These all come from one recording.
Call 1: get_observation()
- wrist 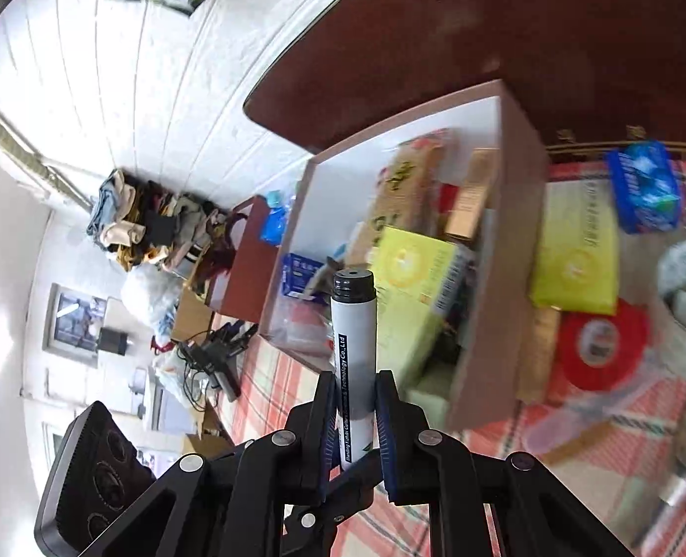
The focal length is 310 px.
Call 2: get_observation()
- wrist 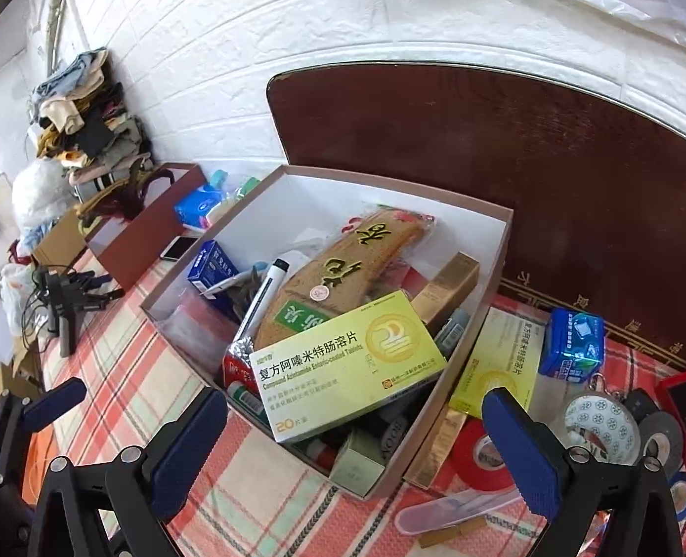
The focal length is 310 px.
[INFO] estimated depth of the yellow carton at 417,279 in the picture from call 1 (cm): 20.3
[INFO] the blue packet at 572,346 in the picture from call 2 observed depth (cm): 21.1
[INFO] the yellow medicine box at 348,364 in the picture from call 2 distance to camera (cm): 19.3
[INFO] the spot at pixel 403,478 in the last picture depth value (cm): 22.6
